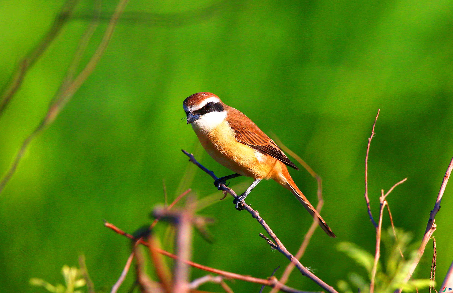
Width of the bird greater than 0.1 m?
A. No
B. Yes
A
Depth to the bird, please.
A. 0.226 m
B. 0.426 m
B
